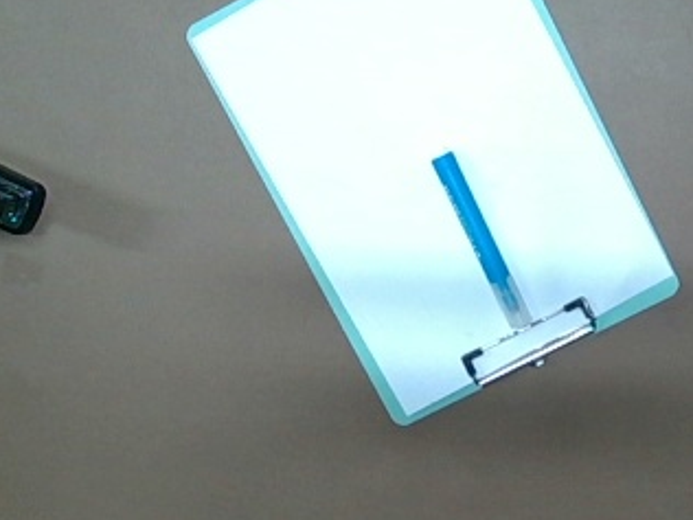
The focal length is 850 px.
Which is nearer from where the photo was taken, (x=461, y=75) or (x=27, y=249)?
(x=461, y=75)

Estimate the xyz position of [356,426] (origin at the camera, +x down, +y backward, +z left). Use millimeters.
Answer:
(119, -612, -8)

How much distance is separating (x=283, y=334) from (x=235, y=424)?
0.076 metres

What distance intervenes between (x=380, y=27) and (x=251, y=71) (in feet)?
0.303

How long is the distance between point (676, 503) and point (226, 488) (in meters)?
0.325

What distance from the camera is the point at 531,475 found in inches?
23.35

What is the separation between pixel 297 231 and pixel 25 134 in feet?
0.656

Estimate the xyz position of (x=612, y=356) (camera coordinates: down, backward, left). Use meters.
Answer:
(0.067, -0.570, -0.185)

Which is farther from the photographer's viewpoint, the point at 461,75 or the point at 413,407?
the point at 413,407

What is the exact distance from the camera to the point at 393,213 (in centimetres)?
58.3

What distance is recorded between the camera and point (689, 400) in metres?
0.564

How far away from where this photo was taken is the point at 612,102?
0.547 m

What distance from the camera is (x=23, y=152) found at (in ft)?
2.060

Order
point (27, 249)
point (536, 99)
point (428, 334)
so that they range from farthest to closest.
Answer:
point (27, 249) > point (428, 334) > point (536, 99)

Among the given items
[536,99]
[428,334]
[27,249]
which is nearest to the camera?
[536,99]

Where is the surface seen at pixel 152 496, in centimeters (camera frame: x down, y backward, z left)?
(17.4, -64.8, 14.0)

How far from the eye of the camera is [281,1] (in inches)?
22.79

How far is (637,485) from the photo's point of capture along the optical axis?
0.580m

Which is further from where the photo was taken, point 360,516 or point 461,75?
point 360,516

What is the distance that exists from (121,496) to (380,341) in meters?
0.227

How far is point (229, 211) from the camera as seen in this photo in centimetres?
60.7

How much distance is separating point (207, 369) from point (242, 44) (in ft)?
0.747

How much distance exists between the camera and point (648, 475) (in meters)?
0.577
